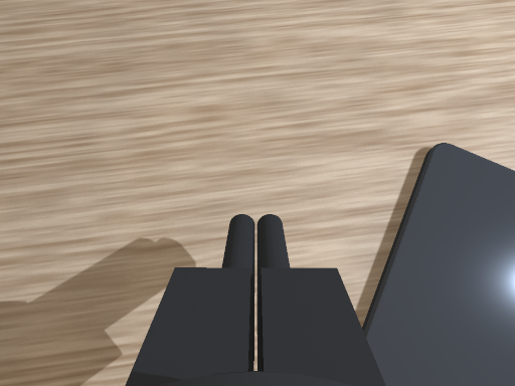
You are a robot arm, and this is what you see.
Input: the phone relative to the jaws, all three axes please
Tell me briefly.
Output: Roughly 9.6 centimeters right, 3.2 centimeters down and 1.7 centimeters forward.
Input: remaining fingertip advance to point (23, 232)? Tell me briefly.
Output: 3.6 centimeters in the pointing direction.
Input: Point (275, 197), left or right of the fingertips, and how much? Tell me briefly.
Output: About 1.1 centimeters right, I think.
